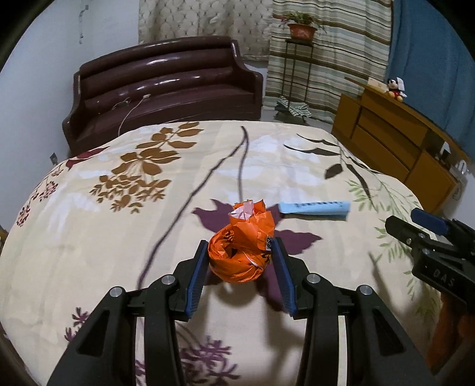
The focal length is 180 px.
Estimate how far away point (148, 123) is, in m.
1.24
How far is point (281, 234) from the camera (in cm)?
17.8
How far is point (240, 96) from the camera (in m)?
1.51
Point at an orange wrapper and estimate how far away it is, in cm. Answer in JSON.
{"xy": [241, 252], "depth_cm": 10.6}
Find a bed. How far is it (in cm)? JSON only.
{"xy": [88, 237], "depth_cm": 15.6}
